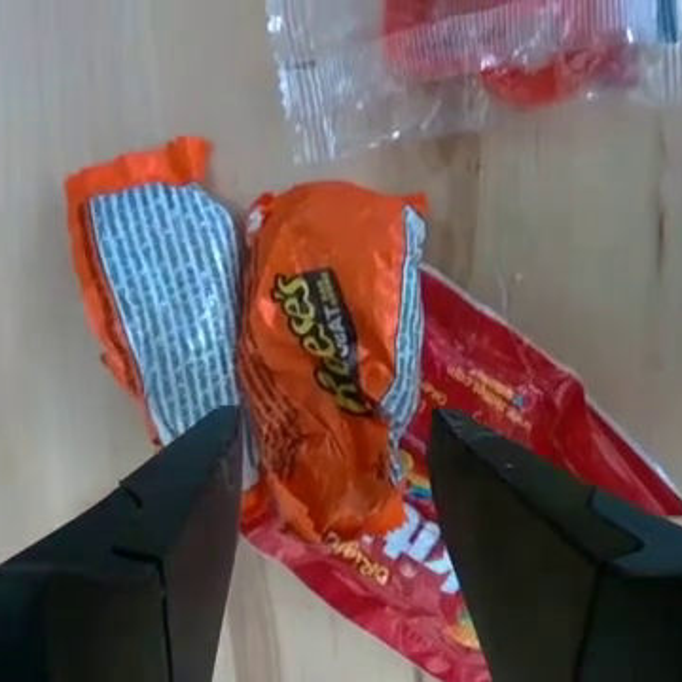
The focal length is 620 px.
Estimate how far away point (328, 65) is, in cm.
12.8
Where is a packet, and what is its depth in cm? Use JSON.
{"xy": [330, 324], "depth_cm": 11.6}
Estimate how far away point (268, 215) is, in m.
0.124
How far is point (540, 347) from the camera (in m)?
0.129
